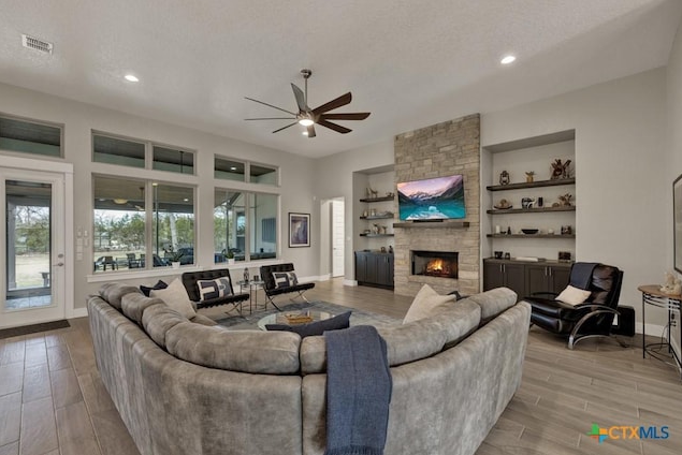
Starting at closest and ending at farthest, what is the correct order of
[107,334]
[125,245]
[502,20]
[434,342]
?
[434,342] < [107,334] < [502,20] < [125,245]

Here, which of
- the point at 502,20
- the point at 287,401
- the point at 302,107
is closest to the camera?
the point at 287,401

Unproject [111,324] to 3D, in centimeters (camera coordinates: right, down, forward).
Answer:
(-157, 67, 213)

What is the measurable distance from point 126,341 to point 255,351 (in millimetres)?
971

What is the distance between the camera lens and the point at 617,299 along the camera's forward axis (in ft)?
12.1

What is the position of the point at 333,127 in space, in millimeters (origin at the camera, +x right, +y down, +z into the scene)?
(-101, -1383, 4268)

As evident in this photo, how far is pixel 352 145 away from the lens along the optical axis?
766 cm

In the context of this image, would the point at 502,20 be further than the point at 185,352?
Yes

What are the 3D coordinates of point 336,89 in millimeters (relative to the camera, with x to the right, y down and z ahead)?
(-60, -2014, 4523)

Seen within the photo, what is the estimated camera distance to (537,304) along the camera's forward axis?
398cm

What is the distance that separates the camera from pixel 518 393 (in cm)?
264

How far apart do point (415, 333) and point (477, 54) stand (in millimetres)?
3510

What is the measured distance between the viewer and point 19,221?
15.3 ft

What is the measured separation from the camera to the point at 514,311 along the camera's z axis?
2314 mm

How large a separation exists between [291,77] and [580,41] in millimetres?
3405

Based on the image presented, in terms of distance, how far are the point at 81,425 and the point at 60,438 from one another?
13 cm

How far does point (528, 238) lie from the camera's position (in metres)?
5.66

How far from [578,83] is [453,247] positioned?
3178 millimetres

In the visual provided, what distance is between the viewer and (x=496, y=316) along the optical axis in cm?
229

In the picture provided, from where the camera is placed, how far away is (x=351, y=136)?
22.8 feet

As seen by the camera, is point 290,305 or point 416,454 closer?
point 416,454

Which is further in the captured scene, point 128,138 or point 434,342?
point 128,138

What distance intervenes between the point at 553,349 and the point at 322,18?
4.42 m
